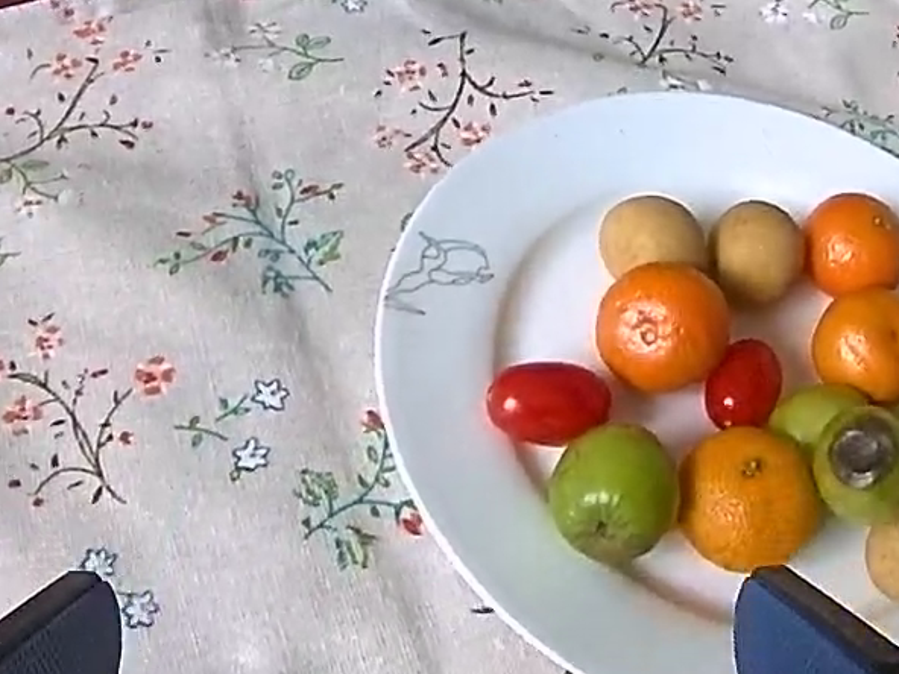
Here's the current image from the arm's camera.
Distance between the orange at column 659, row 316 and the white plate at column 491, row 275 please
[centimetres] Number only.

4.9

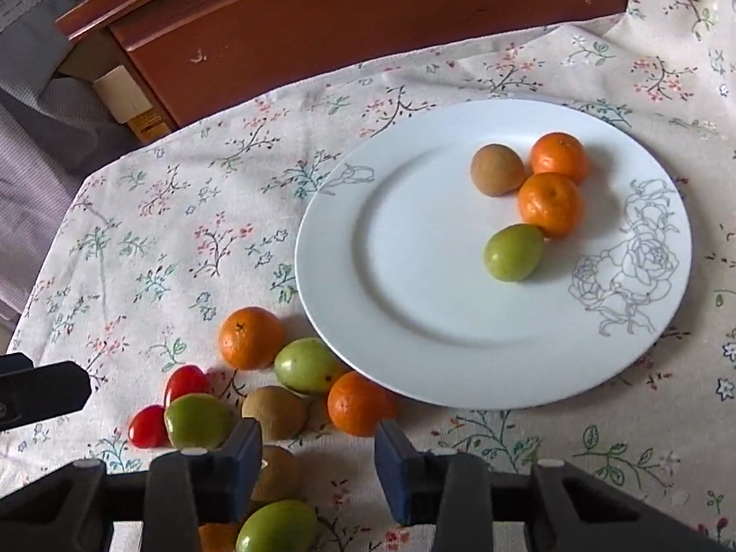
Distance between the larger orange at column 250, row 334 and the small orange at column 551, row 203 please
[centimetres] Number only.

15.8

